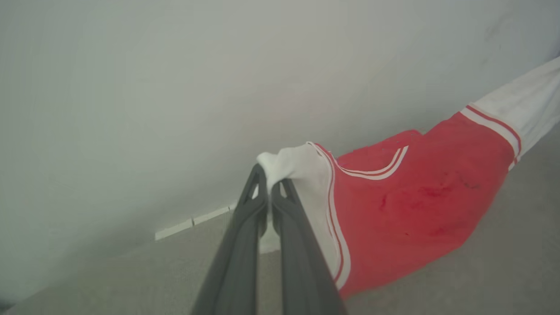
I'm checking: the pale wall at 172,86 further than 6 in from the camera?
yes
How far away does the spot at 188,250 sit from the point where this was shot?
approximately 0.275 m
